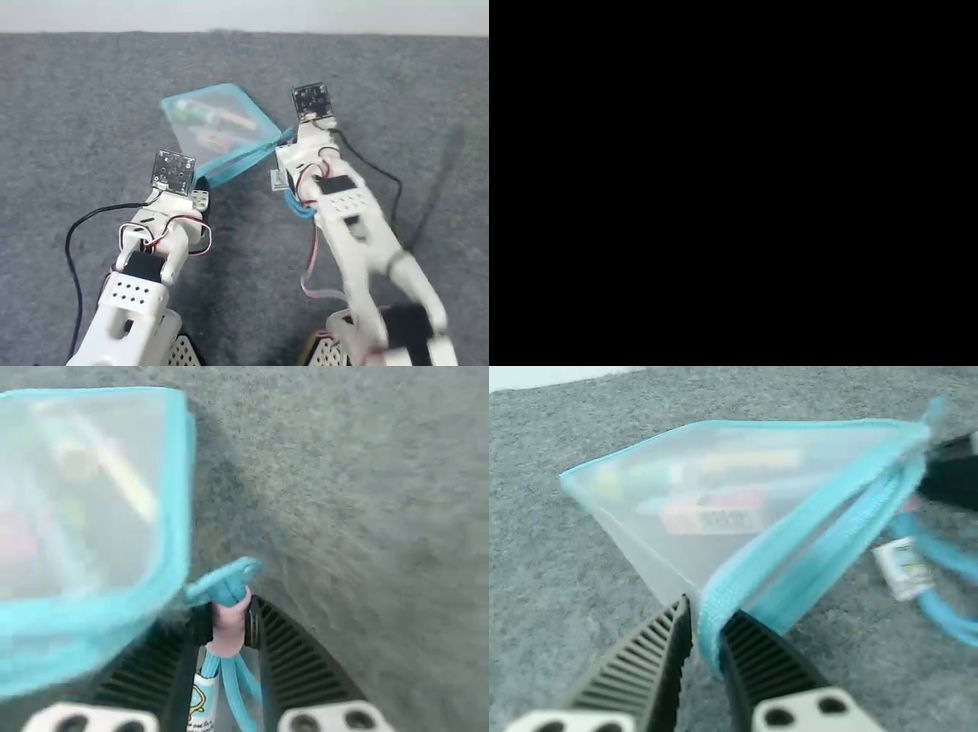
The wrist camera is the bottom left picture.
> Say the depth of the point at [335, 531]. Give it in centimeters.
20.6 centimeters.
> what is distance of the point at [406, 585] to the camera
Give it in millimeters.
190 millimeters.
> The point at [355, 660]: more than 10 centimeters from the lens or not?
Yes.
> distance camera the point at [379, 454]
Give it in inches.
9.1 inches.
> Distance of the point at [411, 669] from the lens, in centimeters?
17.2 centimeters.
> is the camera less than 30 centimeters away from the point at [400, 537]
Yes.
